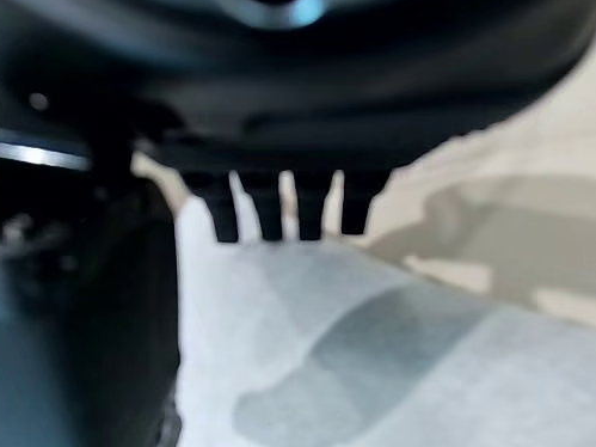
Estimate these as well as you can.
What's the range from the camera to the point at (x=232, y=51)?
4.7 cm
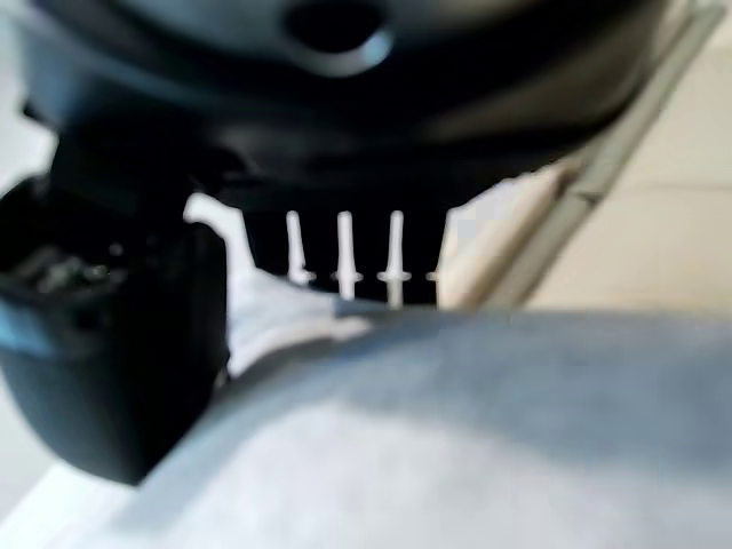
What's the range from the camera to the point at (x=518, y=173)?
6.7 cm
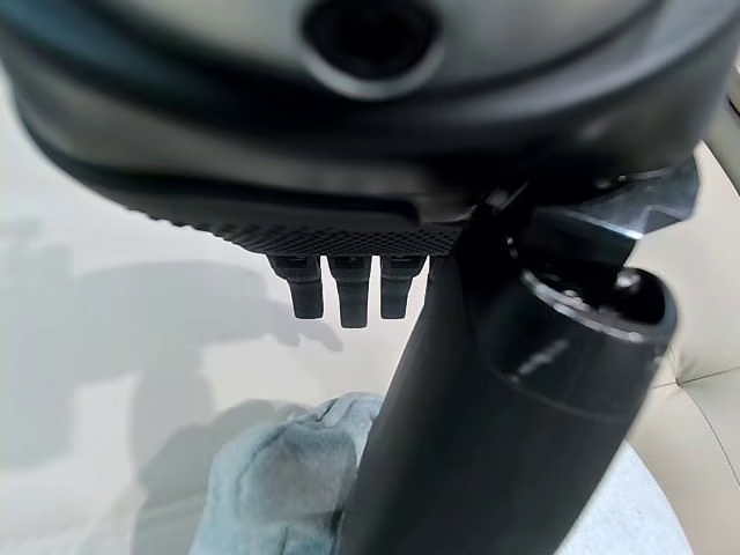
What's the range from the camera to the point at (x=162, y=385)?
17.4 cm
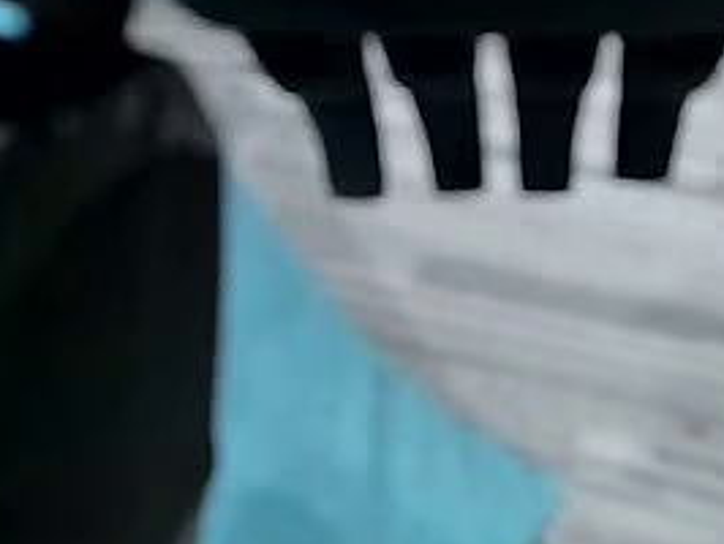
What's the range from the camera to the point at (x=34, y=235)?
7.4 cm
